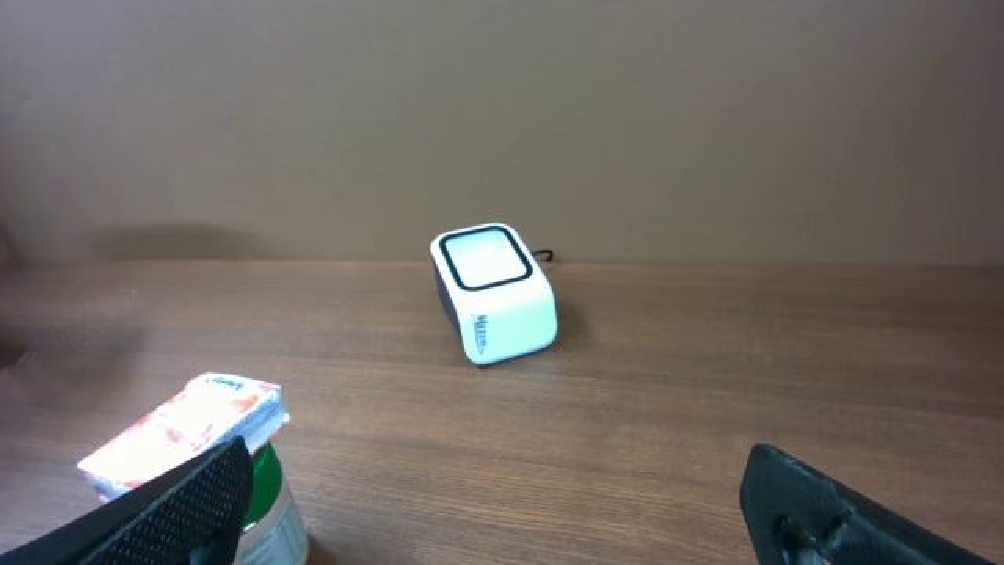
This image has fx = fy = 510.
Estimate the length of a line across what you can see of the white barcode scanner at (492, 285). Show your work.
True span ~ 13.6 cm
Opposite edges: (469, 228), (520, 355)
Apparent span = sqrt((520 - 469)**2 + (355 - 228)**2) = 137 px
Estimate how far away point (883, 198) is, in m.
0.522
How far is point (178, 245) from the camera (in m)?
0.779
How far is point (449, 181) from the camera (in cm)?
62.6
